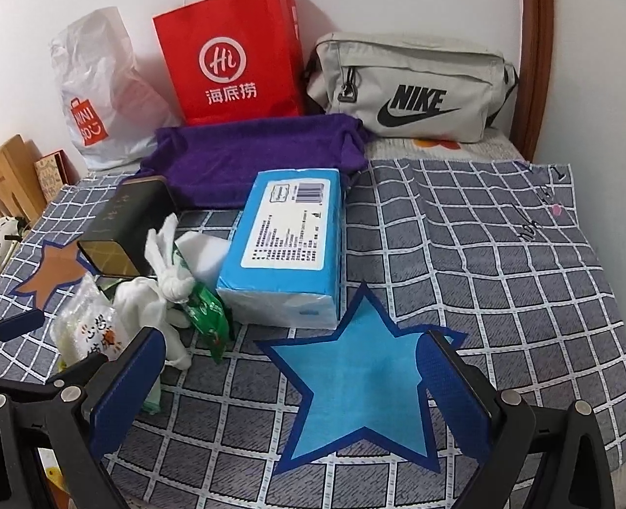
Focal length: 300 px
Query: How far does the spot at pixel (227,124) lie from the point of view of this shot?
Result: 49.4 centimeters.
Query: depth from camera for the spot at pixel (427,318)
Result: Looks like 22.9 centimeters.
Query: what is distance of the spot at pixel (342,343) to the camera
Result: 23.6 centimeters.
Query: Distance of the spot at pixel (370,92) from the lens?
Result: Approximately 42.8 centimeters.
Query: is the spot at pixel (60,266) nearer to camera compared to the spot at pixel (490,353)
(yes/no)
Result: No.
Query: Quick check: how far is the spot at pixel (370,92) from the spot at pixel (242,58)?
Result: They're about 21.8 centimeters apart.
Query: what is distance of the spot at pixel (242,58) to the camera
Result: I'd say 41.1 centimeters.
